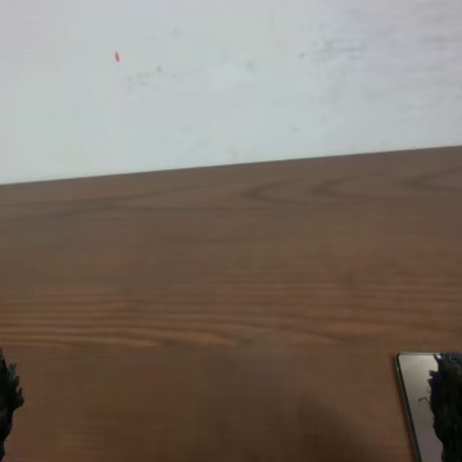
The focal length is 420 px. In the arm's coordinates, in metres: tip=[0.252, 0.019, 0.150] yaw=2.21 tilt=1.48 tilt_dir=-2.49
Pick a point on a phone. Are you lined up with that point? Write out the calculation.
Phone: pixel (413, 363)
Where the gripper would land, going straight down: below the picture
Offset right in the picture ≈ 0.117 m
Offset up in the picture ≈ 0.129 m
Picture right, in the arm's axes = (cos(yaw), sin(yaw)) = (cos(2.21), sin(2.21)) = (-0.597, 0.803)
Picture up, in the arm's axes = (-sin(yaw), cos(yaw)) = (-0.803, -0.597)
Move = offset right * picture right + offset up * picture up = 0.117 * (-0.597, 0.803) + 0.129 * (-0.803, -0.597) = (-0.173, 0.017) m
Target = tip + move = (0.252, 0.019) + (-0.173, 0.017) = (0.079, 0.036) m
Length of the move = sqrt((-0.173)^2 + 0.017^2) = 0.174 m
Lined up (within 0.02 m)? 0.174 >= 0.02, so no
